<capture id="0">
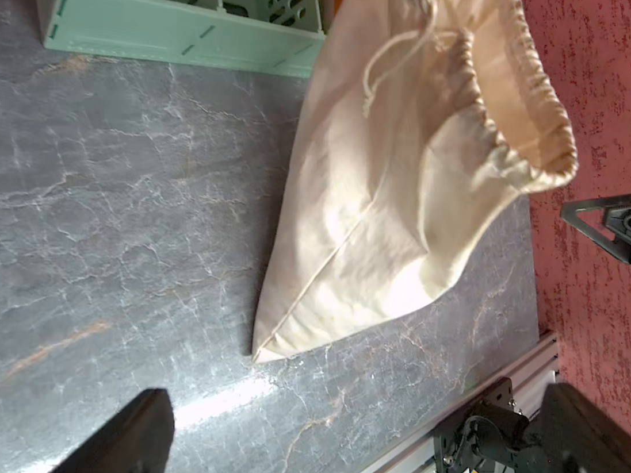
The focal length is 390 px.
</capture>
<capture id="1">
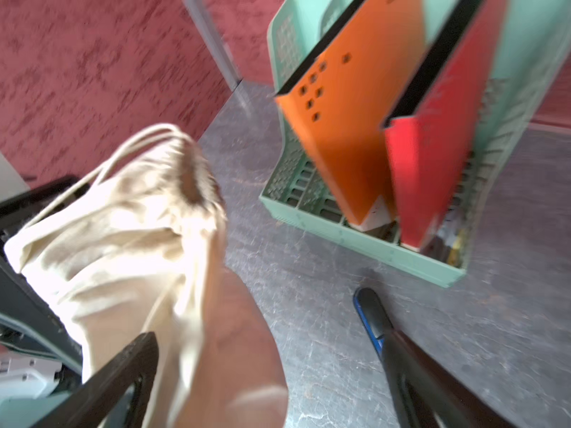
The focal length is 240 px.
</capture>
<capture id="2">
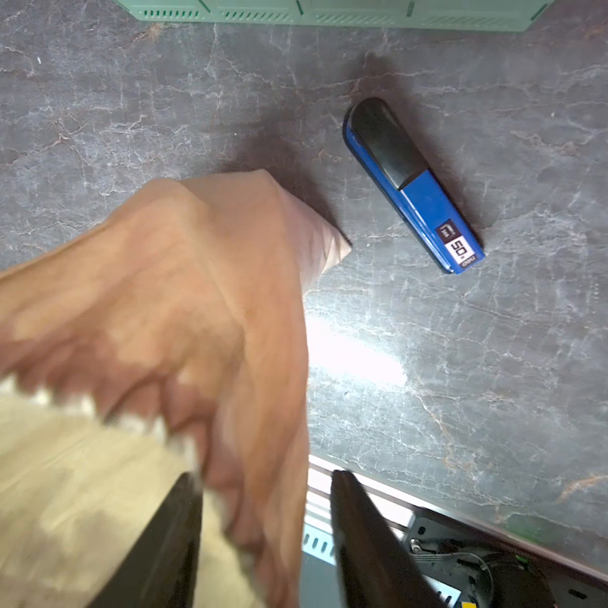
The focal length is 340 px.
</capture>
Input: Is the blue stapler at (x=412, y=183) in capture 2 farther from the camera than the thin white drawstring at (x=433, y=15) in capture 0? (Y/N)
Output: Y
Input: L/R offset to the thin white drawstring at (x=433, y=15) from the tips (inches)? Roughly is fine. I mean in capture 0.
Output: 1 to the right
